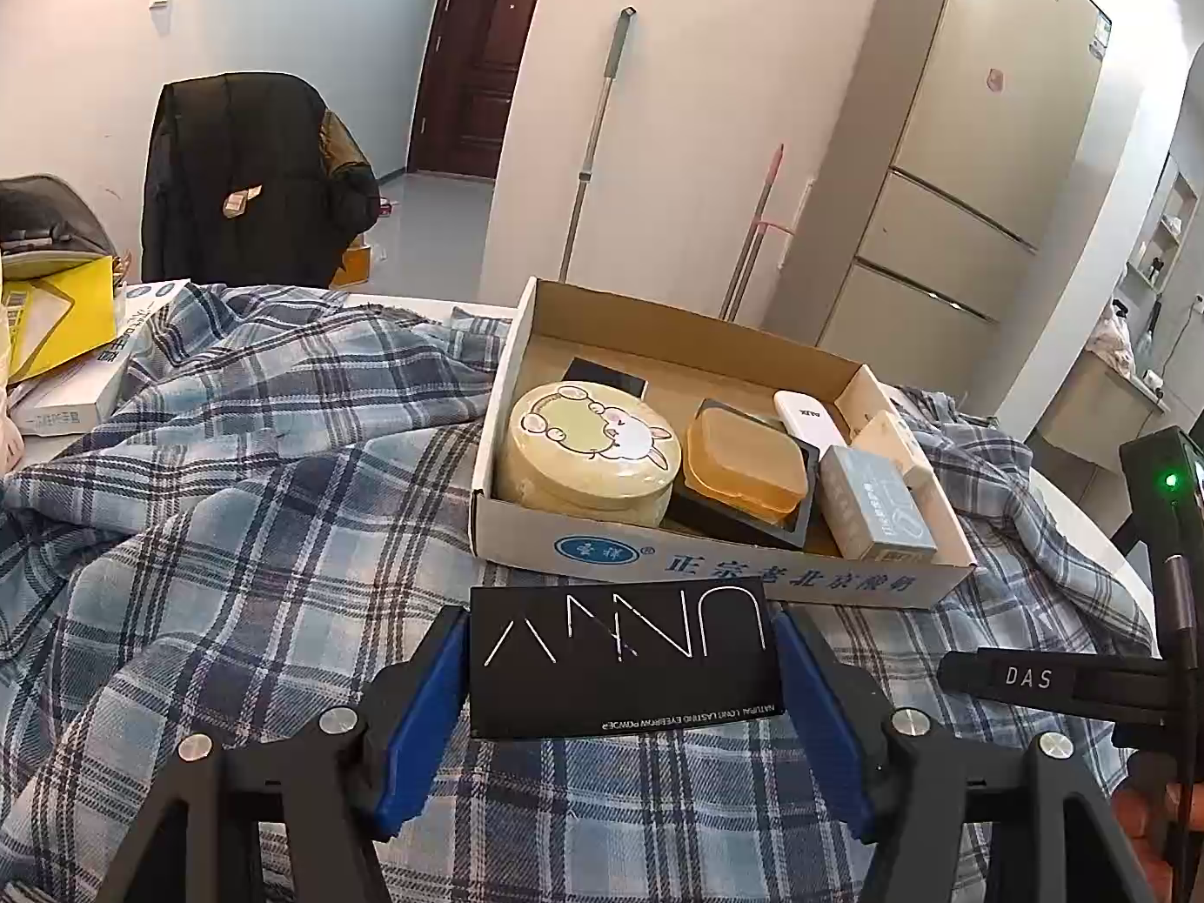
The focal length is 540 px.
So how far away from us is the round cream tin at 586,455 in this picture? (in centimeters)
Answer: 19.4cm
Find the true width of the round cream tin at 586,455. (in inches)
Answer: 2.6in
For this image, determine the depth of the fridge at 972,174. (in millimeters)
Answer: 933mm
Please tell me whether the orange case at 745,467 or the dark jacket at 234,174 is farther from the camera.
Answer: the dark jacket
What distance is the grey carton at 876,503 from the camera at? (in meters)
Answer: 0.239m
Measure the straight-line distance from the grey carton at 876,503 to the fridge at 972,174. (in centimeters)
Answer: 123.8cm
